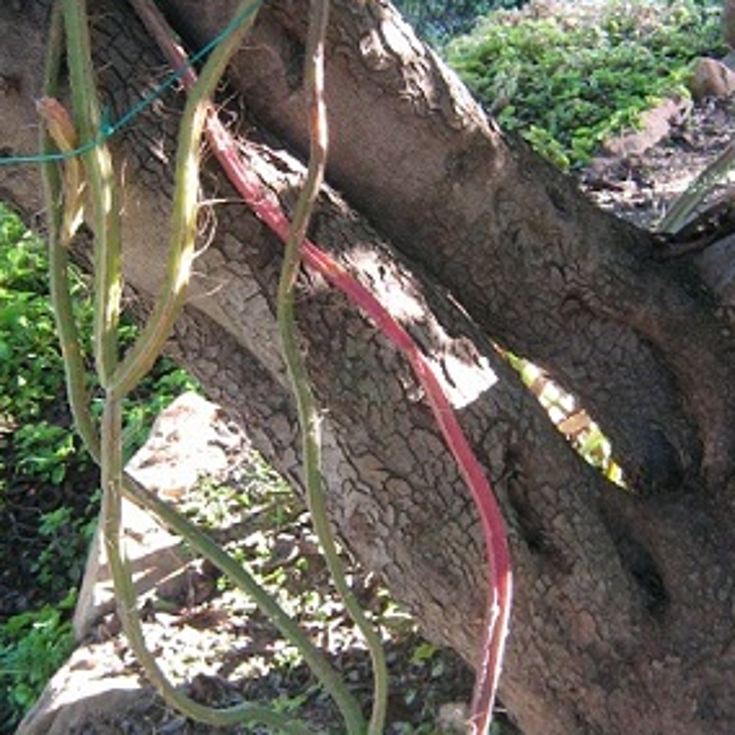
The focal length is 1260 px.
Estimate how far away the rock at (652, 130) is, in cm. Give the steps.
Opposite edges: (607, 157), (688, 95)
Actual size ≈ 42.9 cm
Size in the image = √((688 - 607)² + (157 - 95)²) = 102 px
Distance from the camera = focal length · actual size / size in the image = 1260 · 42.9 / 102 = 529.9 cm
